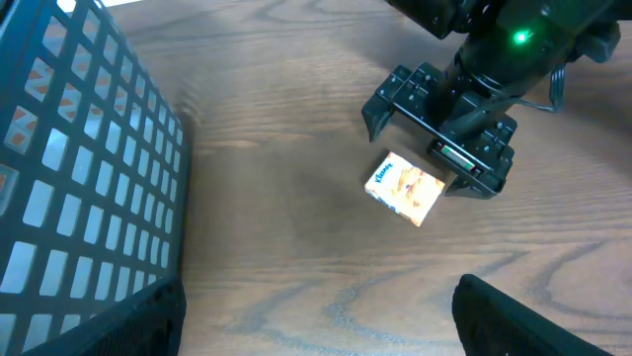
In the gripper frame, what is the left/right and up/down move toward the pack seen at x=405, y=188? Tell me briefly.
Move 9.7 centimetres to the right and 9.5 centimetres down.
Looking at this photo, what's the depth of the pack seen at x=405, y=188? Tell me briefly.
35.8 centimetres or so.
